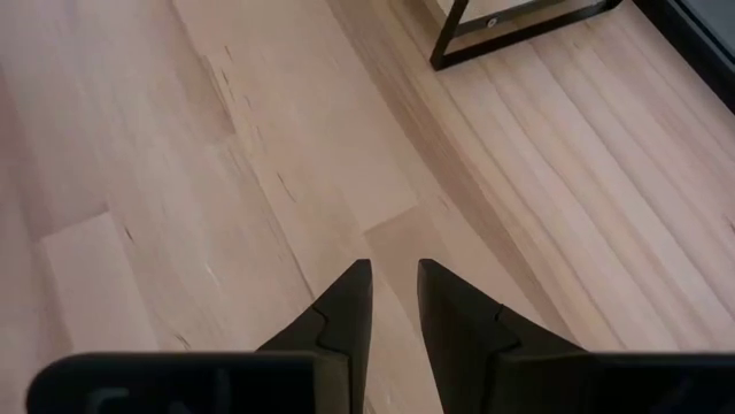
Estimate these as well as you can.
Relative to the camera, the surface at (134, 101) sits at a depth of 26.2 cm.
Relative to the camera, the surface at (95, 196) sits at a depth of 23.8 cm.
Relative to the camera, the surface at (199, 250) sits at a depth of 23.5 cm.
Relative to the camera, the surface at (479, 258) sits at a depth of 25.5 cm.
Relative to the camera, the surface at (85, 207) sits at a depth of 23.4 cm.
